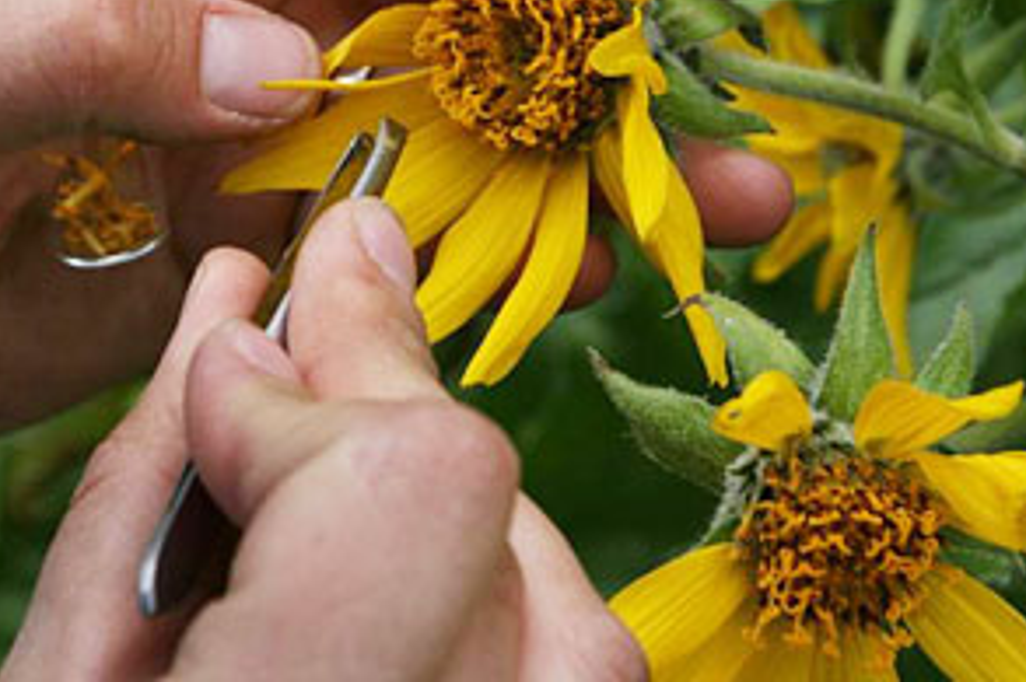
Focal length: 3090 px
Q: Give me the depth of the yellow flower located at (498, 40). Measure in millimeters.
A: 506 mm.
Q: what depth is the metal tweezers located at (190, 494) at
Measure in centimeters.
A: 43.6 cm.
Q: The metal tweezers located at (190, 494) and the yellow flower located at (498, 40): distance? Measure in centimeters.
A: 10.6 cm.
